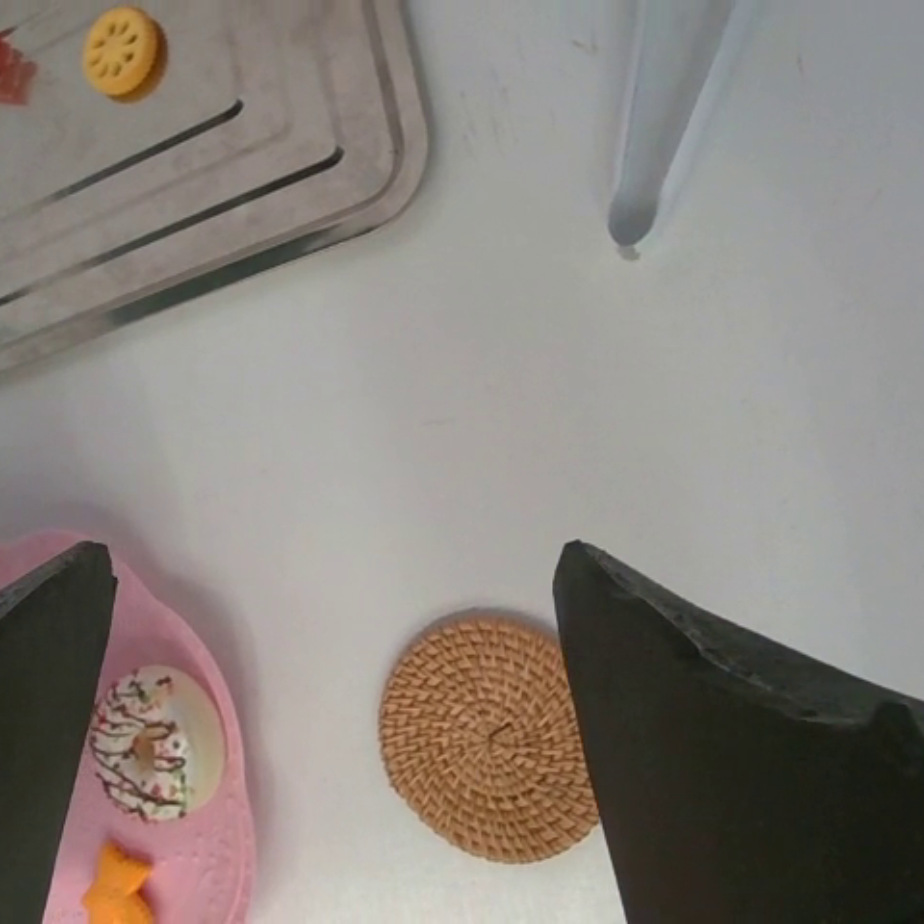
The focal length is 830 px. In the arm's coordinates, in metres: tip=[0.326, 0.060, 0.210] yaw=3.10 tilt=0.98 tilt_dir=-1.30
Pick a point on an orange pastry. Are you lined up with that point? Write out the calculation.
Orange pastry: at (112, 880)
Going straight down, the gripper lands at: (547, 513)
Gap right in the image ≈ -0.207 m
Gap up in the image ≈ -0.183 m
Image right, in the arm's axes = (cos(yaw), sin(yaw)) = (cos(3.10), sin(3.10)) = (-0.999, 0.042)
Image up, in the arm's axes = (-sin(yaw), cos(yaw)) = (-0.042, -0.999)
Move = gap right × image right + gap up × image up = -0.207 × (-0.999, 0.042) + (-0.183) × (-0.042, -0.999) = (0.214, 0.174) m
Goal = tip + move = (0.326, 0.060) + (0.214, 0.174) = (0.540, 0.234) m
Distance to move = √(0.214² + 0.174²) = 0.276 m
Lined up (within 0.02 m)? 0.276 ≥ 0.02, so no
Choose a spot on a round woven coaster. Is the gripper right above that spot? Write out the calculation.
Round woven coaster: at (482, 740)
Going straight down, the gripper lands at: (547, 513)
Gap right in the image ≈ -0.025 m
Gap up in the image ≈ -0.093 m
Image right, in the arm's axes = (cos(yaw), sin(yaw)) = (cos(3.10), sin(3.10)) = (-0.999, 0.042)
Image up, in the arm's axes = (-sin(yaw), cos(yaw)) = (-0.042, -0.999)
Move = gap right × image right + gap up × image up = -0.025 × (-0.999, 0.042) + (-0.093) × (-0.042, -0.999) = (0.029, 0.092) m
Goal = tip + move = (0.326, 0.060) + (0.029, 0.092) = (0.355, 0.152) m
Distance to move = √(0.029² + 0.092²) = 0.096 m
Lined up (within 0.02 m)? 0.096 ≥ 0.02, so no
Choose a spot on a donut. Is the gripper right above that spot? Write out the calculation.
Donut: at (158, 726)
Going straight down, the gripper lands at: (547, 513)
Gap right in the image ≈ -0.159 m
Gap up in the image ≈ -0.095 m
Image right, in the arm's axes = (cos(yaw), sin(yaw)) = (cos(3.10), sin(3.10)) = (-0.999, 0.042)
Image up, in the arm's axes = (-sin(yaw), cos(yaw)) = (-0.042, -0.999)
Move = gap right × image right + gap up × image up = -0.159 × (-0.999, 0.042) + (-0.095) × (-0.042, -0.999) = (0.163, 0.088) m
Goal = tip + move = (0.326, 0.060) + (0.163, 0.088) = (0.489, 0.148) m
Distance to move = √(0.163² + 0.088²) = 0.185 m
Lined up (within 0.02 m)? 0.185 ≥ 0.02, so no
